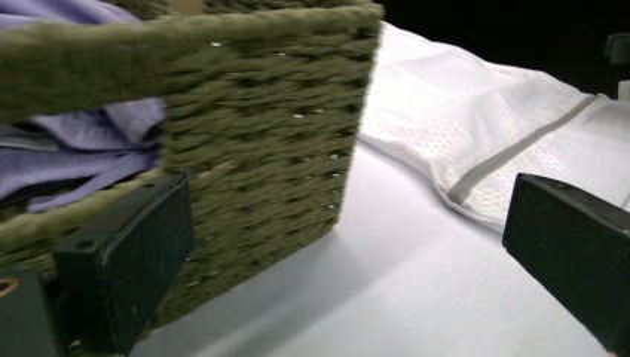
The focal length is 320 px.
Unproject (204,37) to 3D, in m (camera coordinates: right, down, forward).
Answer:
(-0.030, -0.038, 0.086)

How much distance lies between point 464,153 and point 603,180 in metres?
0.131

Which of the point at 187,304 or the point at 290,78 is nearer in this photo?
the point at 290,78

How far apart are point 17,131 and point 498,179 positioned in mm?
330

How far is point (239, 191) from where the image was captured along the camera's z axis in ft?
0.419

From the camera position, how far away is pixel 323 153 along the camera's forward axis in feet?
0.486

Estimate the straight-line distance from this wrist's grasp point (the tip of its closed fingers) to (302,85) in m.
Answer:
0.039

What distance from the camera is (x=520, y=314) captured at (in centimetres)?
16.8

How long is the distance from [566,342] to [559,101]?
36.5 cm

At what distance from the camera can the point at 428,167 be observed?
0.818ft

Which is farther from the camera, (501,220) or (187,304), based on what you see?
(501,220)

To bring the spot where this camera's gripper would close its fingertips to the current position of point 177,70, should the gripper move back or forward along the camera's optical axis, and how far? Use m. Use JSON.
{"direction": "back", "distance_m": 0.024}

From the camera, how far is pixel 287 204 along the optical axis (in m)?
0.151

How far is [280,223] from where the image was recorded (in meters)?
0.155

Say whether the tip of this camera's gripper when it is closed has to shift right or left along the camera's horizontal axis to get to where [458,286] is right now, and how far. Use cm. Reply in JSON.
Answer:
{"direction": "right", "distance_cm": 6.9}

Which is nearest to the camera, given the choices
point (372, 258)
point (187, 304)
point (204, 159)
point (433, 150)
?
point (204, 159)

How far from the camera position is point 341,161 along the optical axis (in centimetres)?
15.8

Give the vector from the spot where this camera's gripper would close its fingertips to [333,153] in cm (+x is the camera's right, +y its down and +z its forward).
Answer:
(-0.1, -1.4, 4.2)

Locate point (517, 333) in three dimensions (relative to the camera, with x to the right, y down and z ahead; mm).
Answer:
(101, 77, 160)

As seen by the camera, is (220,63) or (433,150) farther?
(433,150)

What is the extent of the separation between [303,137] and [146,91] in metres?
0.063

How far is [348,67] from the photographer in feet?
0.409

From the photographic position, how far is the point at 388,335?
0.152 meters

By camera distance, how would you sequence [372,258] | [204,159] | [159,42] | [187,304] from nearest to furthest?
[159,42]
[204,159]
[187,304]
[372,258]

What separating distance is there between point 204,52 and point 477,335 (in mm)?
171

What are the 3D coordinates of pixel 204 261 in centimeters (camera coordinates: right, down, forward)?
(-4.6, 3.4, 13.4)

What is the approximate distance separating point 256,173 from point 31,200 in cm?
13.8
